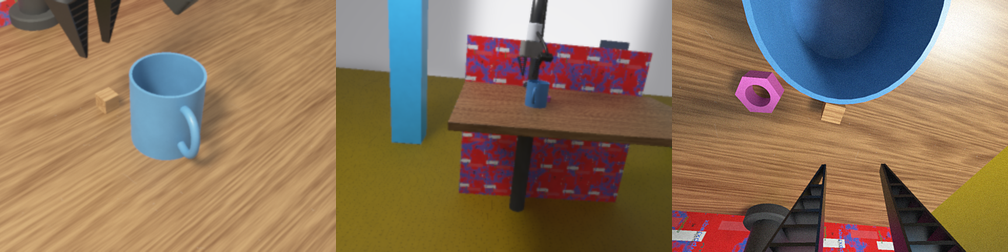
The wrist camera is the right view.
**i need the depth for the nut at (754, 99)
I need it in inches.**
About 7.2 in from the camera.

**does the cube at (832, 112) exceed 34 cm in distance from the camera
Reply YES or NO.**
NO

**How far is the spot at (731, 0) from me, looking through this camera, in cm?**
It's about 14.1 cm away.

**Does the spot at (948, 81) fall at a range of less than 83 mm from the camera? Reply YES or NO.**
NO

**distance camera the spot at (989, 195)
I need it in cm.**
Estimated at 177.7 cm.

